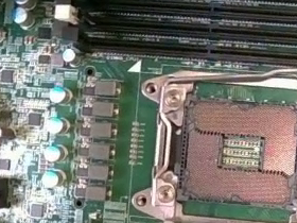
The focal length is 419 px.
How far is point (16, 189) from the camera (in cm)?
21.3
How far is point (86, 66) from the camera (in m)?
0.210
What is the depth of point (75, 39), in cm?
19.1
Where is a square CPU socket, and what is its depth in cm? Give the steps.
Location: (237, 148)
Edges: (238, 202), (244, 102)
Size in pixels = sqrt((244 - 238)**2 + (202 - 102)**2) = 100 px
Physical size ~ 4.8 cm
Depth = focal length * physical size / size in pixels = 419 * 4.8 / 100 = 20.1 cm
